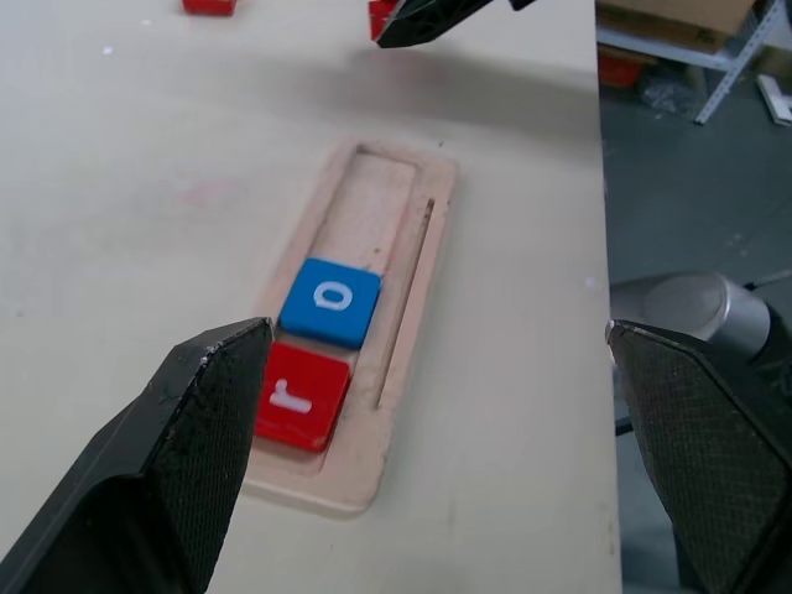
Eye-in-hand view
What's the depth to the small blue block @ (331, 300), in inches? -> 7.0
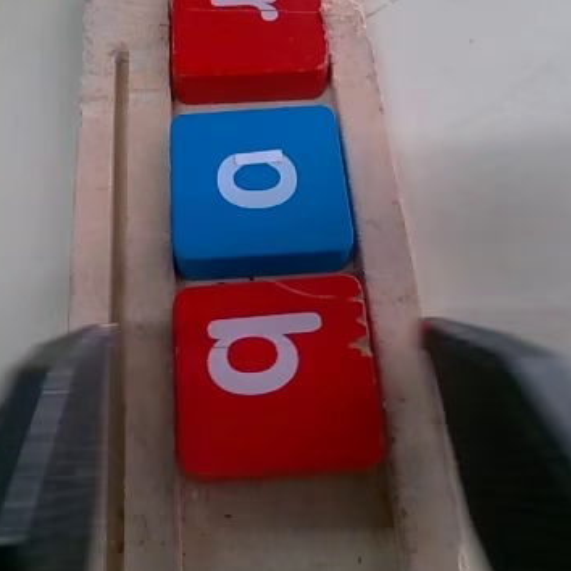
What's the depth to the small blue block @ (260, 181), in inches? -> 4.5
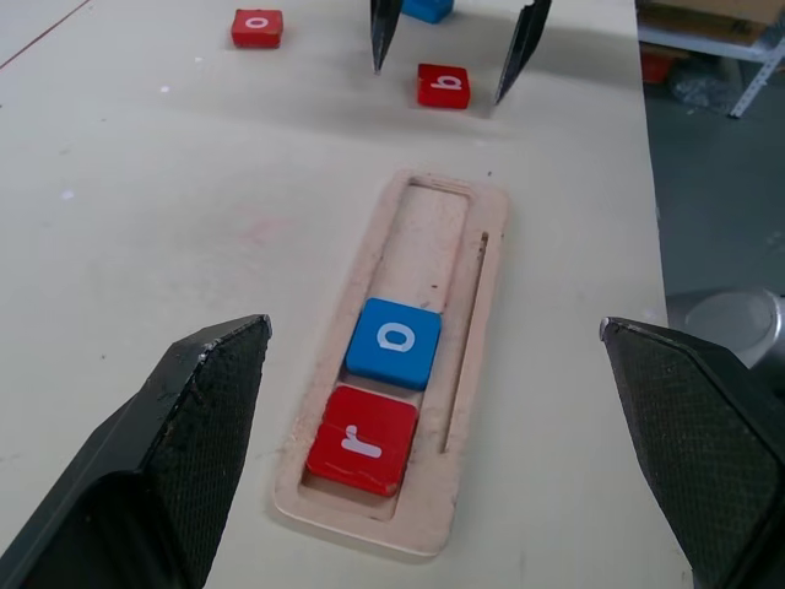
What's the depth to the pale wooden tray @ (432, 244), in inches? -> 8.4
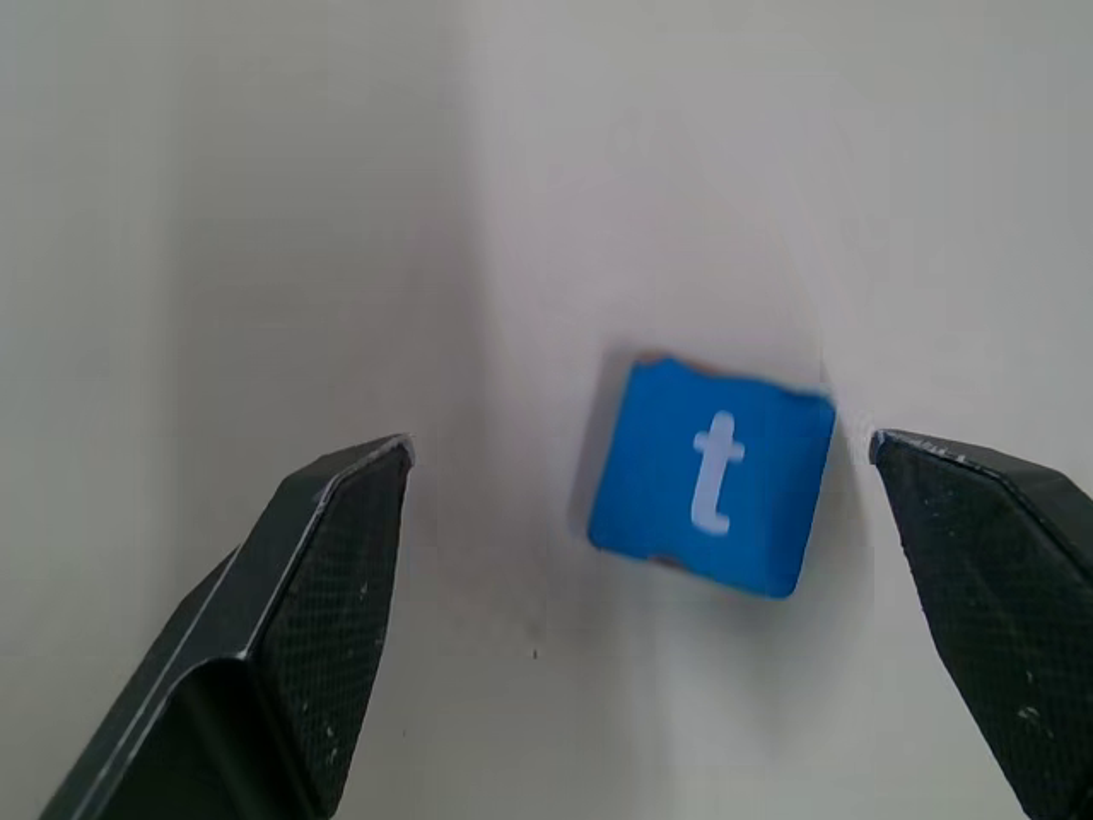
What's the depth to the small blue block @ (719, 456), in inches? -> 4.0
